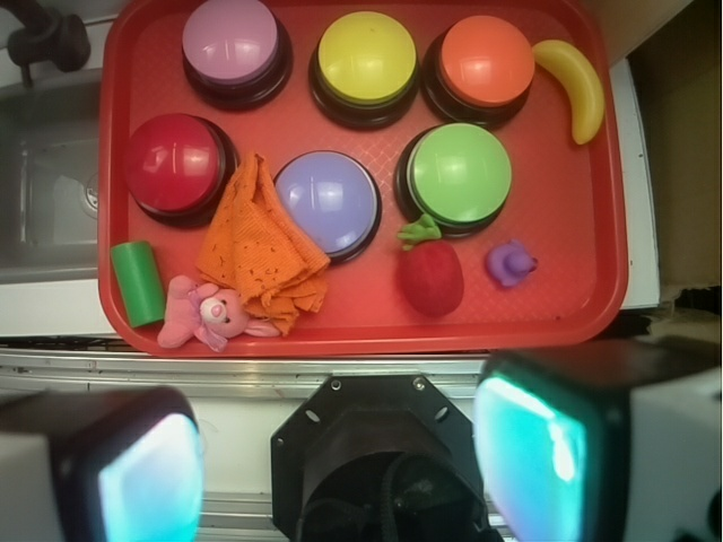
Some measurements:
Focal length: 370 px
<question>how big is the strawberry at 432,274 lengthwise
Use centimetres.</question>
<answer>roughly 6.8 centimetres</answer>
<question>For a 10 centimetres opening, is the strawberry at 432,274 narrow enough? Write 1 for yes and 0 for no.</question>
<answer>1</answer>
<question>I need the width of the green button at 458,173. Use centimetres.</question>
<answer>roughly 7.6 centimetres</answer>
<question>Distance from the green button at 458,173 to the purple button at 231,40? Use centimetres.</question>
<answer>roughly 19.0 centimetres</answer>
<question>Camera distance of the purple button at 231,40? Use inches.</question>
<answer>roughly 10.3 inches</answer>
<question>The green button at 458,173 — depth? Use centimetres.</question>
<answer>roughly 25.8 centimetres</answer>
